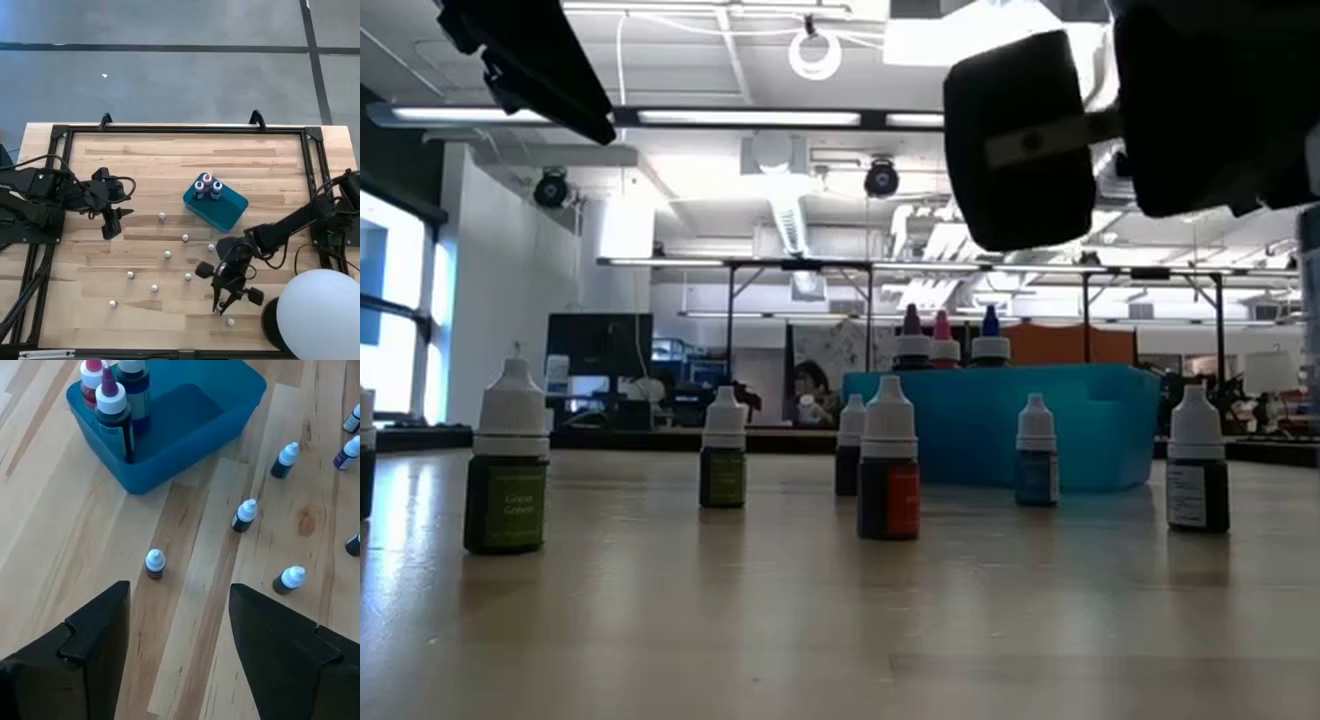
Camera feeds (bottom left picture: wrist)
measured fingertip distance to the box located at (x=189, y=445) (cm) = 25
